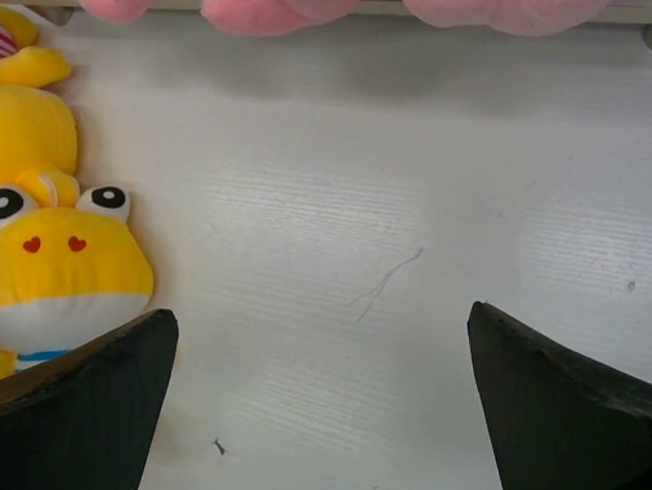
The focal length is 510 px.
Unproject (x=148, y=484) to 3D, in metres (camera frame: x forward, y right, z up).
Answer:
(0.379, -0.133, -0.179)

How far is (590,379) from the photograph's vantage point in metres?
0.086

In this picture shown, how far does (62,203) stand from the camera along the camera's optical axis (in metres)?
0.369

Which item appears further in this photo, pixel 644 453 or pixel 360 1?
pixel 360 1

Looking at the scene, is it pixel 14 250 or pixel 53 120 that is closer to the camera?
pixel 14 250

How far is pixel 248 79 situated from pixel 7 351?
0.823 feet

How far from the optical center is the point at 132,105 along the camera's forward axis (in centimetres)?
41.0

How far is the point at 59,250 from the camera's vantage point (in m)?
0.325

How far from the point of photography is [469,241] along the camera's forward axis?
1.054ft

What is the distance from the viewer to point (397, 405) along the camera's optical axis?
0.326m

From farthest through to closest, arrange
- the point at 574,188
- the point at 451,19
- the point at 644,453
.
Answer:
the point at 574,188 > the point at 451,19 > the point at 644,453

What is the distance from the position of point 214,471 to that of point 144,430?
0.267 meters

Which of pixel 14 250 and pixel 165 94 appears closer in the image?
pixel 14 250

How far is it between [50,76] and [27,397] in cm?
39.1

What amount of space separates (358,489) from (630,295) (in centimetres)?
20.8

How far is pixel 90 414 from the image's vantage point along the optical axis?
0.324 feet

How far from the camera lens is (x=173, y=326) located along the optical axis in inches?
5.90

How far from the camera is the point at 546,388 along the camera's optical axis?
0.092 metres

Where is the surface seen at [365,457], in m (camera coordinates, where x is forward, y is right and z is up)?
(0.330, 0.026, -0.139)

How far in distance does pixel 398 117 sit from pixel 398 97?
14 millimetres

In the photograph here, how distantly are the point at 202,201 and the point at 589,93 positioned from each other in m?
0.271

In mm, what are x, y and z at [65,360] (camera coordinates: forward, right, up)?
(103, -53, -23)

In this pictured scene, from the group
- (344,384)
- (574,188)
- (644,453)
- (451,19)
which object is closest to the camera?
(644,453)
